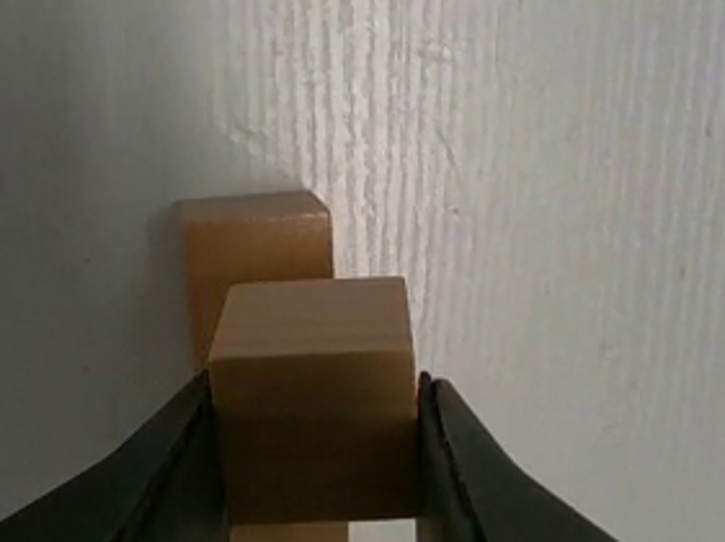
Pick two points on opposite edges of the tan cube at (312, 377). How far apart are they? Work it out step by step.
True size ≈ 3.2 cm
Opposite edges: (308, 281), (319, 521)
Size in the image = √((319 − 308)² + (521 − 281)²) = 240 px
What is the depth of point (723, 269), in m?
0.209
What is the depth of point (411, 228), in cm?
19.4
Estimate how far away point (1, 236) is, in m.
0.180
